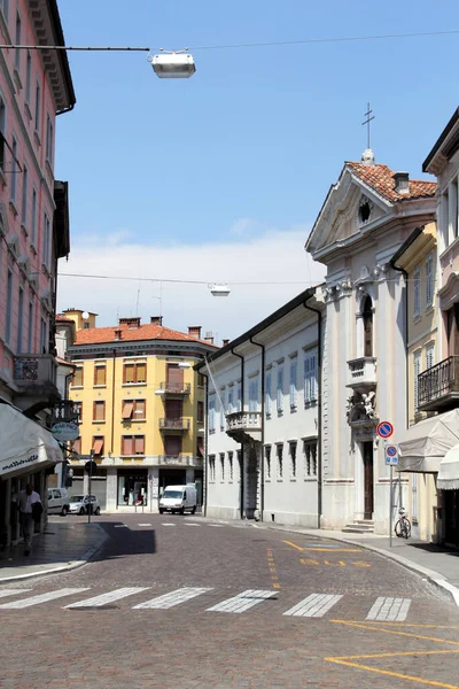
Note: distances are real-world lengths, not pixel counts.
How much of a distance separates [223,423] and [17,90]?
39.5 metres

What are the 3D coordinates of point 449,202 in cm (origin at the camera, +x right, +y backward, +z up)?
(591, -2769, 381)

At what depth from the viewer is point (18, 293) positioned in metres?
28.5

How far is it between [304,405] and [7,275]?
22.1 meters

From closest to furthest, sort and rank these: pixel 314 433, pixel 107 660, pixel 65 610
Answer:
pixel 107 660 < pixel 65 610 < pixel 314 433

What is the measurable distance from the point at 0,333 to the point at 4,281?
1.33 meters

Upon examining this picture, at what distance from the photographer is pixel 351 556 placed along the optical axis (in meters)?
25.8

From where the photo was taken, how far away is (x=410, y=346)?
34.5 m

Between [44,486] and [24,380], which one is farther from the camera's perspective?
[44,486]

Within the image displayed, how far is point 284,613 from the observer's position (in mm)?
13094

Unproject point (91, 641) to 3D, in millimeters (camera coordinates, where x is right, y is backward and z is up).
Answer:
(-1369, -10195, -2938)

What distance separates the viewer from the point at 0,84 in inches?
945

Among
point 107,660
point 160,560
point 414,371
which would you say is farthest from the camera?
point 414,371

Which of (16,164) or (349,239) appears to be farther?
(349,239)

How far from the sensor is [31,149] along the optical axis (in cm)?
2984

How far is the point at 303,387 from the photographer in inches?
1807

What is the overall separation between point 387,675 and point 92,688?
248 cm

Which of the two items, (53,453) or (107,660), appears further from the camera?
(53,453)

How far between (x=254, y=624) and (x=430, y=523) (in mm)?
19821

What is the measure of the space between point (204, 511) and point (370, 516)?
99.0ft

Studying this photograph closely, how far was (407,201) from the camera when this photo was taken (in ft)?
118

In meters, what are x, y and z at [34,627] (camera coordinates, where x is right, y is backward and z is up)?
(-2.14, -11.34, -3.11)

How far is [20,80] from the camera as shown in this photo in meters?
27.2
